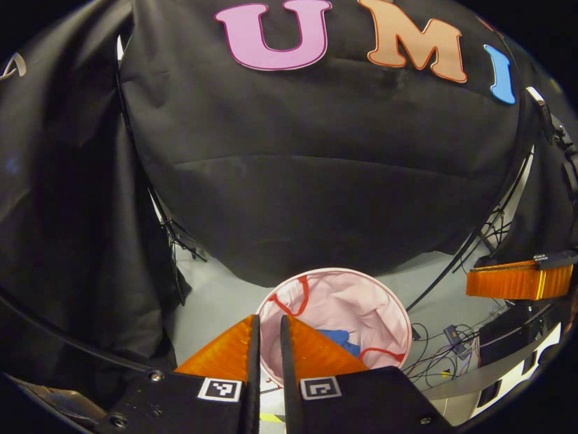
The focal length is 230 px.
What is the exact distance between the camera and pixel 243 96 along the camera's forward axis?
49.9 cm

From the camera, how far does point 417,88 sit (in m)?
0.460

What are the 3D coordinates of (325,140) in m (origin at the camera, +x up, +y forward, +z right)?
(0.233, 0.570, 0.102)

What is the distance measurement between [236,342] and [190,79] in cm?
66.4

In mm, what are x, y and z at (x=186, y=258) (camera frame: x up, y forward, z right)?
(-247, 1058, -531)

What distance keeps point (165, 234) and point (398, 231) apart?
2.889 feet

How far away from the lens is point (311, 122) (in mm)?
539

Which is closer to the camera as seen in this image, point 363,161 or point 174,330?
point 363,161

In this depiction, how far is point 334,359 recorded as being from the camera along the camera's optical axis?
0.323 feet

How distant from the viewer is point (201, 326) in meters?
0.835

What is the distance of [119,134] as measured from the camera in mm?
511

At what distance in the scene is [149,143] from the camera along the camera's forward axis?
571 millimetres

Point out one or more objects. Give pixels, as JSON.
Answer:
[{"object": "blue garment", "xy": [337, 337]}, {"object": "hamper", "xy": [363, 298]}]

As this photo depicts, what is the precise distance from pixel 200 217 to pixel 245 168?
276 mm

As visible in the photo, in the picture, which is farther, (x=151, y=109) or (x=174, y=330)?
(x=174, y=330)

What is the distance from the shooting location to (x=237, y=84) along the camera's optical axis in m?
0.477

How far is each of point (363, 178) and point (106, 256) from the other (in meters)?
0.817

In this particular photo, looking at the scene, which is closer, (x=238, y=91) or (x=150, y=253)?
(x=238, y=91)
